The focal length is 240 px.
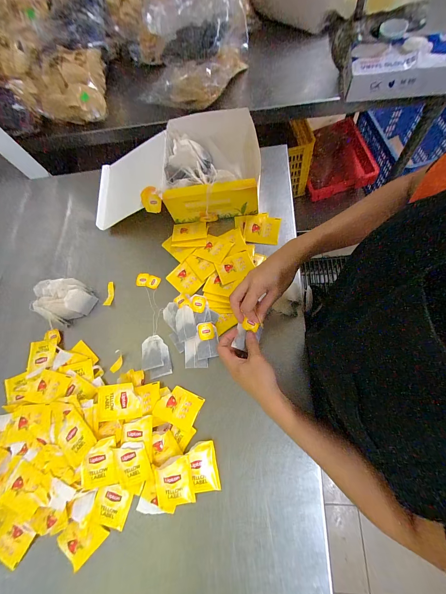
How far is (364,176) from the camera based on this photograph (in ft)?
4.270

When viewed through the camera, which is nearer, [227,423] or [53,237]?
[227,423]

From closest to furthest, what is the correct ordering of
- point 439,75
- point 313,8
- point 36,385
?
1. point 36,385
2. point 439,75
3. point 313,8

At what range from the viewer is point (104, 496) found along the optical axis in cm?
36.8

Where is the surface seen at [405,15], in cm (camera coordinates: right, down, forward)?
(53.4, -81.1, 71.7)

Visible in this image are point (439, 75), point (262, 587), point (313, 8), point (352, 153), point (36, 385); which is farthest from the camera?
point (352, 153)

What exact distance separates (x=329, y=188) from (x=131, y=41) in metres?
1.051

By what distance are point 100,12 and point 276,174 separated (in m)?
0.820

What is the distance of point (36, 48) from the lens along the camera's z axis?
0.831 metres

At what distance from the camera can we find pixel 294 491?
326 mm

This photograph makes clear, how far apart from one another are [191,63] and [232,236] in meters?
0.546

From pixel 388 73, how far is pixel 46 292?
3.028ft

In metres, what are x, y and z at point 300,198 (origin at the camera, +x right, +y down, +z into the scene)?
(0.461, -0.560, 1.400)

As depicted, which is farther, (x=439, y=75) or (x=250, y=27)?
(x=250, y=27)

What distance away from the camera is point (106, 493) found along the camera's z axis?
369 mm

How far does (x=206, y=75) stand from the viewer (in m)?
0.664

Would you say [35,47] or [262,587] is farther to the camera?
[35,47]

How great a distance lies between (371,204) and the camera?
32.4cm

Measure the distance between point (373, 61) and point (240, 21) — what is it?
0.419 meters

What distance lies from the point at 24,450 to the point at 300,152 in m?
1.419

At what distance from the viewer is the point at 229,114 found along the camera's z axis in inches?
20.81

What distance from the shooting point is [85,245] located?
1.910 feet

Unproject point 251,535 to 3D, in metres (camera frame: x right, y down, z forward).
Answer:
(0.042, 0.347, 0.318)
